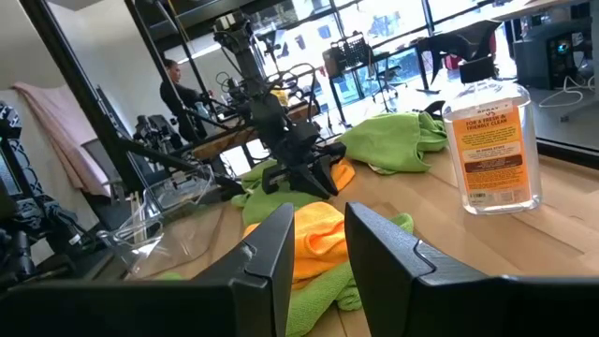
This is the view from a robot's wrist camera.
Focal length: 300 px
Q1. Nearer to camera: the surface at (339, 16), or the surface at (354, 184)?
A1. The surface at (354, 184)

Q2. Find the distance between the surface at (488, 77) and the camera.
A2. 31.5 cm

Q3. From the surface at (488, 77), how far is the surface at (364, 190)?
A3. 27.7 cm

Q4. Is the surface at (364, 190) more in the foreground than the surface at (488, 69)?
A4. No

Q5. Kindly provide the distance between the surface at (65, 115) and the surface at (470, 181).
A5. 485.5 cm

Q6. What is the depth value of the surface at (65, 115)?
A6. 392.7 cm

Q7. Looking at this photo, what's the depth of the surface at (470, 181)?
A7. 36.1 cm

